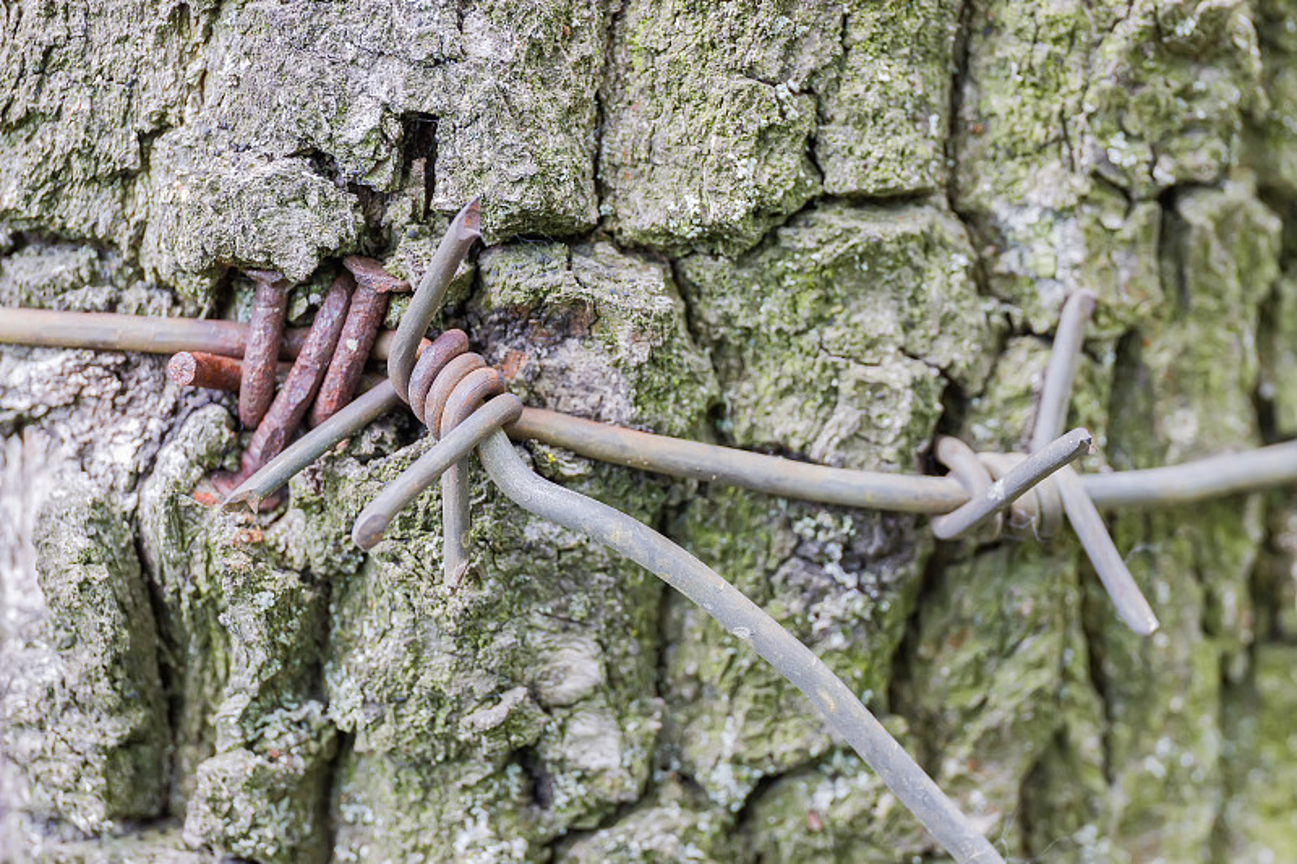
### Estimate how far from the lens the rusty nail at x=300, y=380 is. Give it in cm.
Roughly 9.5 centimeters from the viewpoint.

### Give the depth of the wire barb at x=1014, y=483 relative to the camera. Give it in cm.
Approximately 8.9 centimeters.

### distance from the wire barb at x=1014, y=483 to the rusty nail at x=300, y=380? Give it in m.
Roughly 0.055 meters.

